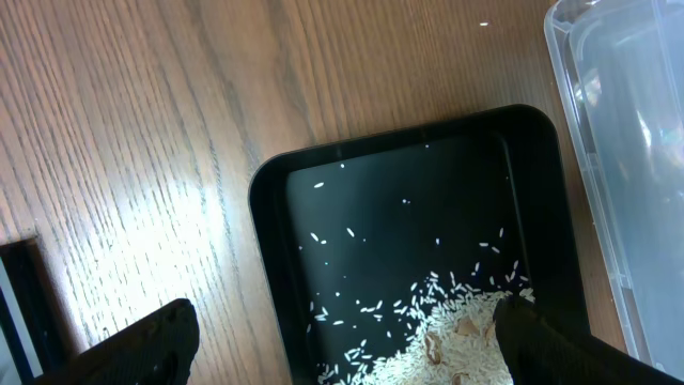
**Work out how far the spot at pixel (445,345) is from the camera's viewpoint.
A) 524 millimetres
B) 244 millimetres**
B

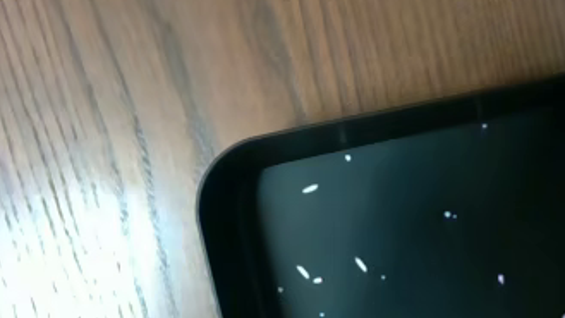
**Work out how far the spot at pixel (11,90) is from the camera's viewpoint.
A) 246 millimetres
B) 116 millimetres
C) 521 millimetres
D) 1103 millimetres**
A

